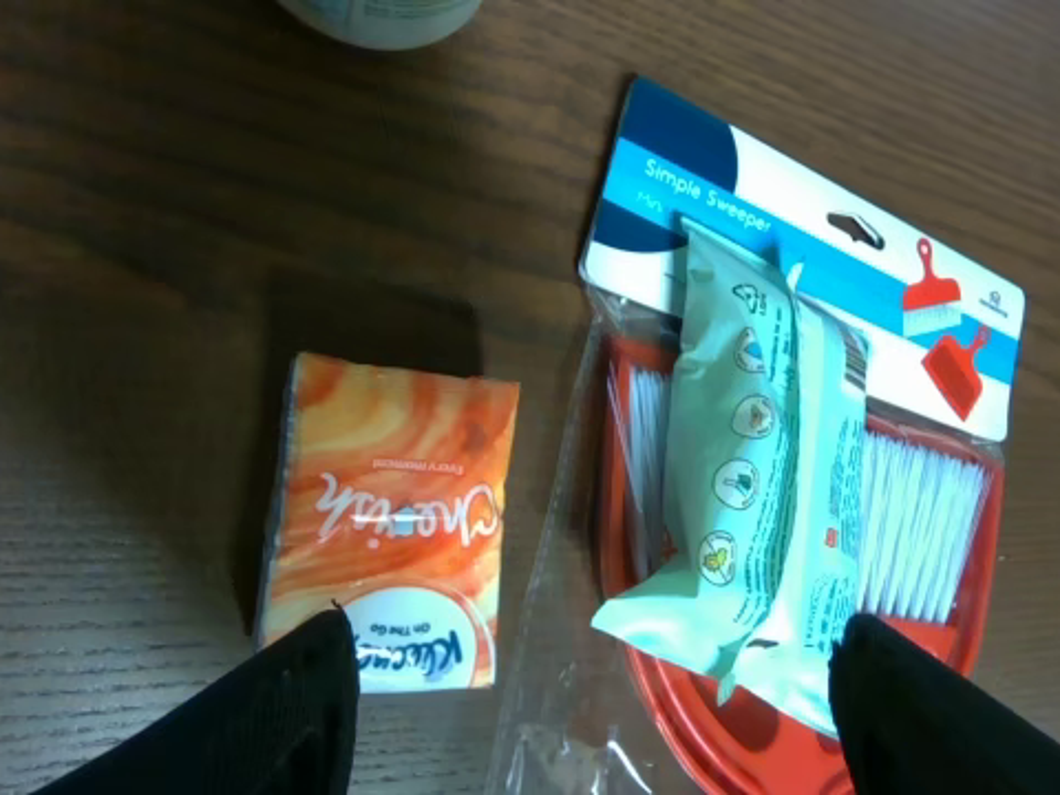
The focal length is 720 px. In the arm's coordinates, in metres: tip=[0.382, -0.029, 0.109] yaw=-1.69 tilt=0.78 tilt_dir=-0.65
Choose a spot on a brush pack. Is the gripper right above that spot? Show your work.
Brush pack: at (921, 526)
Where the gripper would land: (437, 603)
Gap right in the image ≈ 0.176 m
Gap up in the image ≈ 0.019 m
Image right, in the arm's axes = (cos(yaw), sin(yaw)) = (cos(-1.69), sin(-1.69)) = (-0.119, -0.993)
Image up, in the arm's axes = (-sin(yaw), cos(yaw)) = (0.993, -0.119)
Move = gap right · image right + gap up · image up = 0.176 · (-0.119, -0.993) + 0.019 · (0.993, -0.119) = (-0.002, -0.177) m
Goal = tip + move = (0.382, -0.029) + (-0.002, -0.177) = (0.380, -0.206) m
Length of the move = √((-0.002)² + (-0.177)²) = 0.177 m
Lined up (within 0.02 m)? 0.177 ≥ 0.02, so no
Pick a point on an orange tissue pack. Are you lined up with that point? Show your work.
Orange tissue pack: at (389, 531)
Where the gripper would land: (437, 603)
Gap right in the image ≈ -0.012 m
Gap up in the image ≈ 0.017 m
Image right, in the arm's axes = (cos(yaw), sin(yaw)) = (cos(-1.69), sin(-1.69)) = (-0.119, -0.993)
Image up, in the arm's axes = (-sin(yaw), cos(yaw)) = (0.993, -0.119)
Move = gap right · image right + gap up · image up = -0.012 · (-0.119, -0.993) + 0.017 · (0.993, -0.119) = (0.018, 0.010) m
Goal = tip + move = (0.382, -0.029) + (0.018, 0.010) = (0.400, -0.019) m
Length of the move = √(0.018² + 0.010²) = 0.021 m
Lined up (within 0.02 m)? 0.021 ≥ 0.02, so no
